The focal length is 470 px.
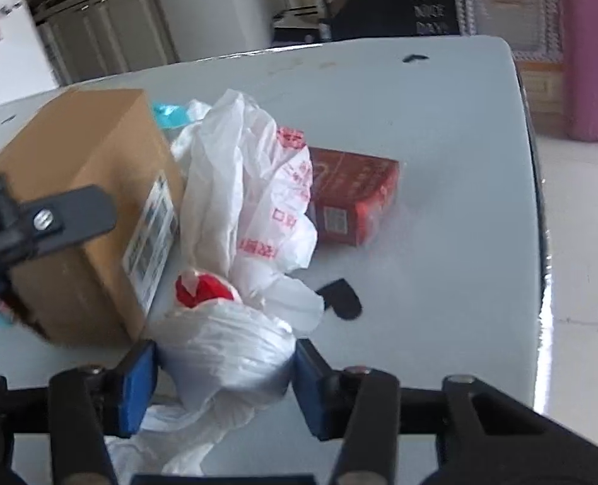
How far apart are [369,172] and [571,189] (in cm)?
147.0

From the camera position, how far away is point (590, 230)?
48.55 inches

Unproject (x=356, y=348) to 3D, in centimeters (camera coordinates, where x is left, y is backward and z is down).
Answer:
(-2.4, -18.4, 4.2)

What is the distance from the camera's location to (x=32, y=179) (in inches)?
6.45

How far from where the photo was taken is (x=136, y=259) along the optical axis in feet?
0.654

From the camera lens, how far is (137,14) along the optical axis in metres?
2.178

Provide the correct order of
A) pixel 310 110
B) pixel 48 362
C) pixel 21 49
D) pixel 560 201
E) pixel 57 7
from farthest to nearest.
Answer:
pixel 57 7, pixel 560 201, pixel 21 49, pixel 310 110, pixel 48 362

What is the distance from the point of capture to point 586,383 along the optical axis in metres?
0.882

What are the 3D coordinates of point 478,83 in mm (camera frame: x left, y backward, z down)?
(-156, -364, -132)

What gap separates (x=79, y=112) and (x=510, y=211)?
8.81 inches

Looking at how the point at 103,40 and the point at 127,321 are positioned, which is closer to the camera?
the point at 127,321

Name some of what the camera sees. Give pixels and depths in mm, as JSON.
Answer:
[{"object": "crumpled white plastic bag", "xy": [250, 188], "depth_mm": 151}, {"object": "flat red packet", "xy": [351, 194], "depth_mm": 218}, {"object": "pale tabletop", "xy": [439, 125], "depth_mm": 320}]

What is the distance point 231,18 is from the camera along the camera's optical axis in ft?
6.638

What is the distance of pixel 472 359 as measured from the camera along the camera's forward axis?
0.166 m

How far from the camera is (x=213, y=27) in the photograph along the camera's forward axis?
2089 millimetres

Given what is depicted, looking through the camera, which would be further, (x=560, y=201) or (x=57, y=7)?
(x=57, y=7)

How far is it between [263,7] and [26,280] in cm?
234.3

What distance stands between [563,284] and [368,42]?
930 millimetres
